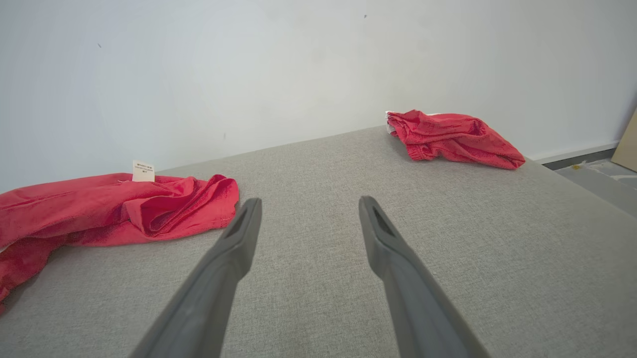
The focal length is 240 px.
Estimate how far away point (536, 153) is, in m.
0.761
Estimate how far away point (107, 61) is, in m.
0.503
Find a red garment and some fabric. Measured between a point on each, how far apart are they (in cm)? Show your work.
Red garment: at (454, 135), depth: about 30.3 cm
Fabric: at (523, 242), depth: about 21.1 cm
Difference in the image plane: about 11.9 cm
Depth difference = 30.3 - 21.1 = 9.2 cm
Total distance = sqrt(difference in the image plane^2 + depth difference^2) = sqrt(11.9^2 + 9.2^2) = 15.0 cm
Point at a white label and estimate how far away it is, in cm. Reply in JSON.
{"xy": [142, 168], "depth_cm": 31.3}
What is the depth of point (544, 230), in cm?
22.0
